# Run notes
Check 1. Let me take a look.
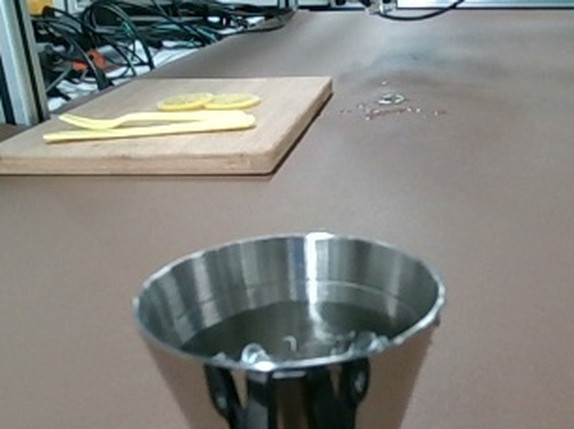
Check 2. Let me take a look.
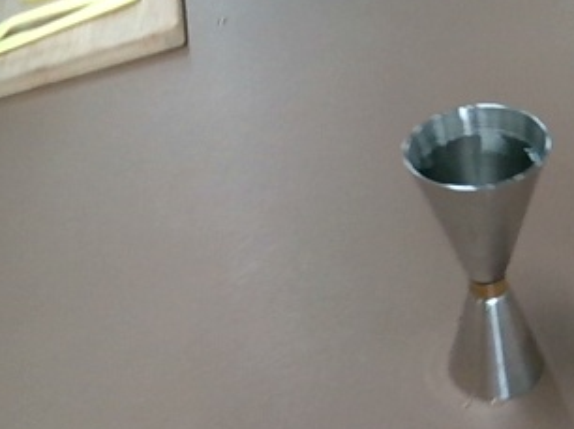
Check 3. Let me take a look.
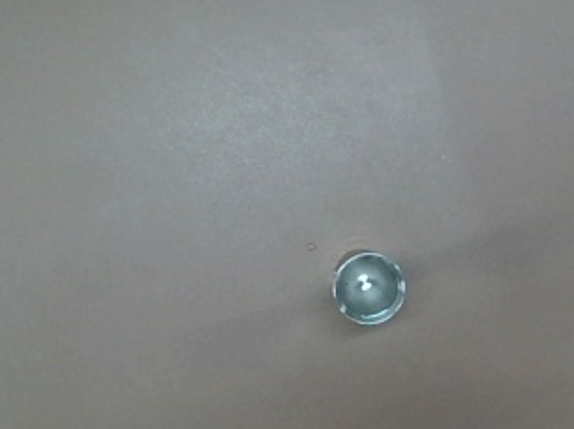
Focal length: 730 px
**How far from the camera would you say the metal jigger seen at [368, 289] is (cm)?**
57.5

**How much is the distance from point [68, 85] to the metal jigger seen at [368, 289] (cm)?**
28.3

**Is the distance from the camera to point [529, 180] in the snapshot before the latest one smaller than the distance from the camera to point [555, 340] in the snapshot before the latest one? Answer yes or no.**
yes

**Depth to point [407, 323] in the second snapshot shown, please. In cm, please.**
33.1

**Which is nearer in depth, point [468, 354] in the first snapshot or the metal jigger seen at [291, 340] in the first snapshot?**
metal jigger seen at [291, 340] in the first snapshot

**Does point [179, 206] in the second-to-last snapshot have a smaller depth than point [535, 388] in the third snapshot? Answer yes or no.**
yes

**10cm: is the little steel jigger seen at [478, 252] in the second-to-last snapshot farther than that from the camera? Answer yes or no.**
yes

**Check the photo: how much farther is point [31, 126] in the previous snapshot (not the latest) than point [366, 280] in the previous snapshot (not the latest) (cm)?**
21.3

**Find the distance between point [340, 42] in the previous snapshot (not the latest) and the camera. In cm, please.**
56.0

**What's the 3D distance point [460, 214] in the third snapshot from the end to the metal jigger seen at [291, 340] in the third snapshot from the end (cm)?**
34.7

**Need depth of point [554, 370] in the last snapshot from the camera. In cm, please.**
58.1

